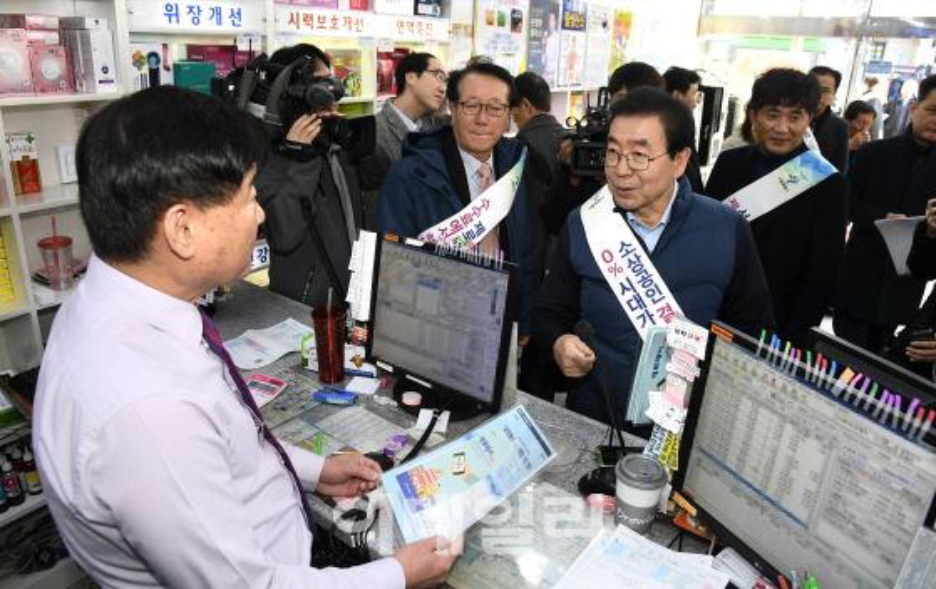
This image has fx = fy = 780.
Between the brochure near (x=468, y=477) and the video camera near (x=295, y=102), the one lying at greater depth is the video camera.
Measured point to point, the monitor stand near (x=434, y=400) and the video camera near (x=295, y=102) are 98cm apart.
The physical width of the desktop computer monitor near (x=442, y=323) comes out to 39cm.
